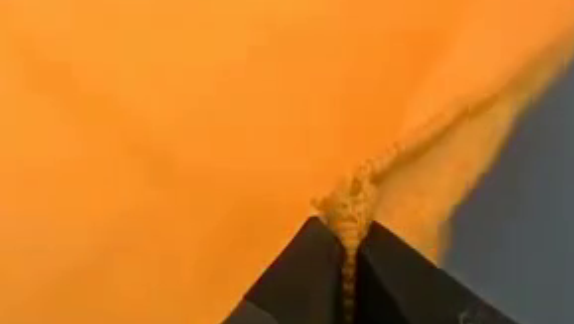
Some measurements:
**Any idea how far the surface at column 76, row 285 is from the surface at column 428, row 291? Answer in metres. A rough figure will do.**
0.15 m

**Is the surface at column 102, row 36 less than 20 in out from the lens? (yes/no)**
Yes

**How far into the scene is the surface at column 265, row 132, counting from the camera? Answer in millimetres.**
238 mm

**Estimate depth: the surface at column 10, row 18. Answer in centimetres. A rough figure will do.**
24 cm

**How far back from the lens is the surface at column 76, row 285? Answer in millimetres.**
197 mm

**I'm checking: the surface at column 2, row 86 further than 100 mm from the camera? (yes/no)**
Yes

